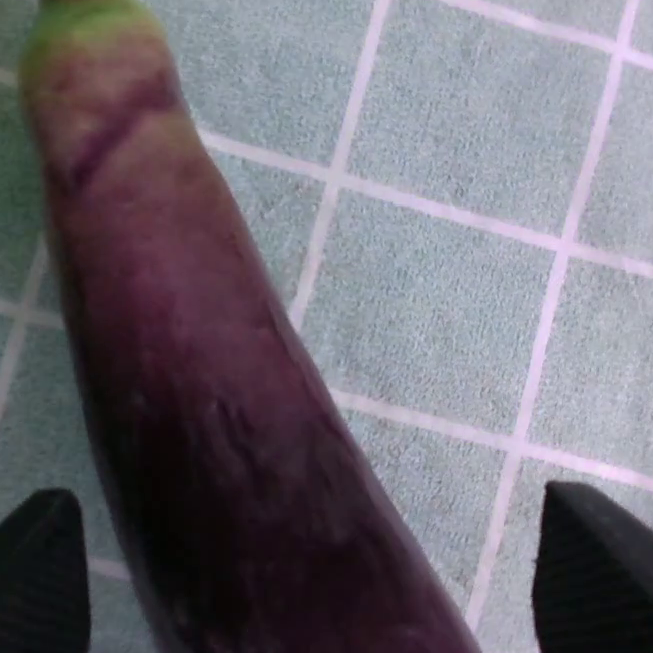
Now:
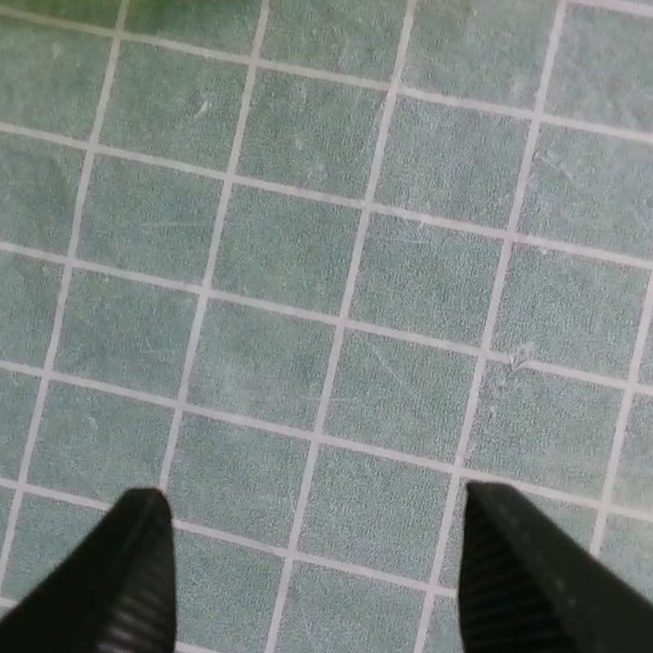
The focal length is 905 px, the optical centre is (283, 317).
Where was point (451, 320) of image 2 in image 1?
out of view
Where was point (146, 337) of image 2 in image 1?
out of view
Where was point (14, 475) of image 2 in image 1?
out of view
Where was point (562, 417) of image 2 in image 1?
out of view
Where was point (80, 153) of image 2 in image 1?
out of view
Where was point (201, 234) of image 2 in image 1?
out of view
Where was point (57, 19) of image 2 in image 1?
out of view
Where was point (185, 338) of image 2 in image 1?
out of view
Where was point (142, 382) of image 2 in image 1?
out of view
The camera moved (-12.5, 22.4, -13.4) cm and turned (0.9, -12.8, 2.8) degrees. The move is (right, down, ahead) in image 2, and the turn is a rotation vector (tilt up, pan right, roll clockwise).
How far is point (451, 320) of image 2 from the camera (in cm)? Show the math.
Same point in image 1: out of view, so can't triangulate
Depth ≈ 30.7 cm
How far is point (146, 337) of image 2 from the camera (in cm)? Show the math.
Same point in image 1: out of view, so can't triangulate
Depth ≈ 31.7 cm
